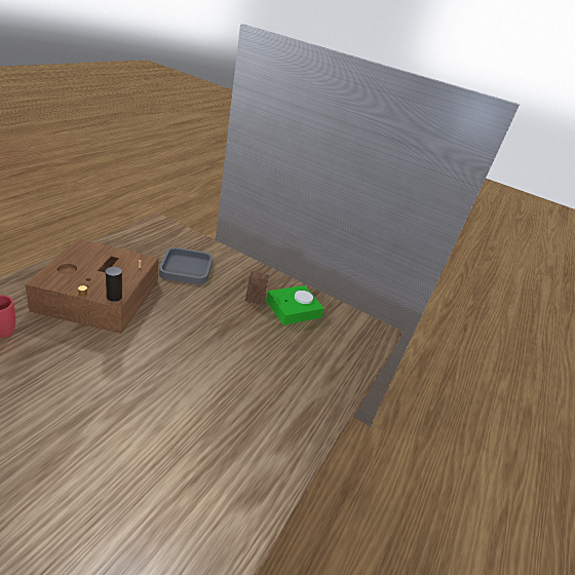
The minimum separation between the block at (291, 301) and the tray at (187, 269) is 15.9 centimetres.
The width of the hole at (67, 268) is 3.9 centimetres.
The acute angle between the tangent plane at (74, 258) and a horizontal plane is 0°.
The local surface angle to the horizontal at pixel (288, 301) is 0°.
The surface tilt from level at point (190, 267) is 0°.
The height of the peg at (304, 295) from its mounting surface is 0.7 centimetres.
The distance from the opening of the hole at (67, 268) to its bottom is 0.8 centimetres.
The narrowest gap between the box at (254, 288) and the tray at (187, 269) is 11.1 centimetres.
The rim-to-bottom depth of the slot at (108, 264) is 2.3 centimetres.
